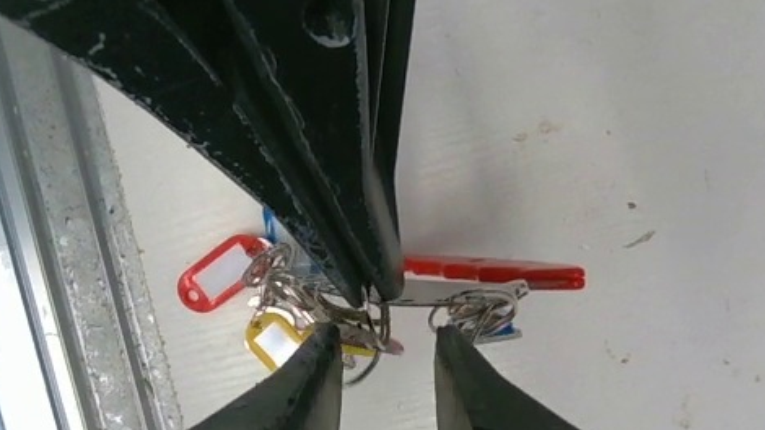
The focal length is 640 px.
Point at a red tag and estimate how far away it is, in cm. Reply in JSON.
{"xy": [214, 280], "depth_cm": 30.0}
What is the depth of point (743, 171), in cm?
29.0
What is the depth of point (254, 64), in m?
0.101
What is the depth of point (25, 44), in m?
0.301
